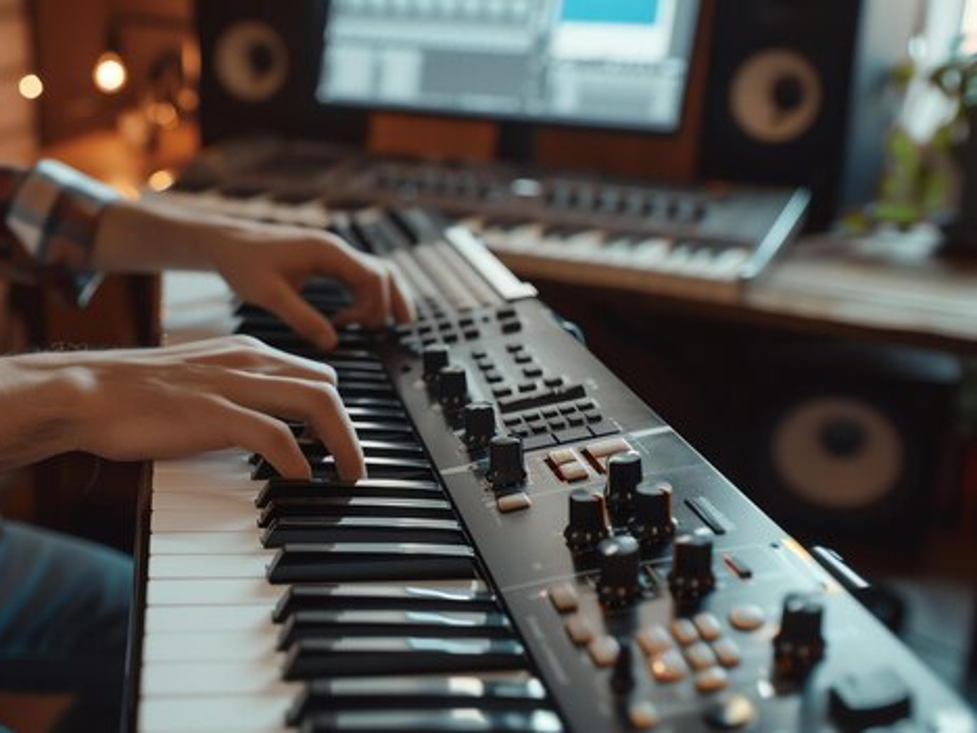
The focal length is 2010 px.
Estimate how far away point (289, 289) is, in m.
1.034
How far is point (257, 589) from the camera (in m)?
0.793
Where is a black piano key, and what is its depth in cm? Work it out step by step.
Pixel: (418, 694)
Endpoints: (293, 702), (543, 692)
Apparent span = sqrt((543 - 293)^2 + (702 - 692)^2) = 250 px
Real span: about 9.0 cm
Distance from the camera = focal length * real span / apparent span = 2010 * 9.0 / 250 = 72.4 cm
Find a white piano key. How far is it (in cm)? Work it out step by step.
Pixel: (213, 679)
Endpoints: (143, 679), (295, 686)
Apparent span = sqrt((295 - 143)^2 + (686 - 679)^2) = 152 px
Real span: about 5.6 cm
Distance from the camera = focal length * real span / apparent span = 2010 * 5.6 / 152 = 74.1 cm
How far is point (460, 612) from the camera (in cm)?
76.9
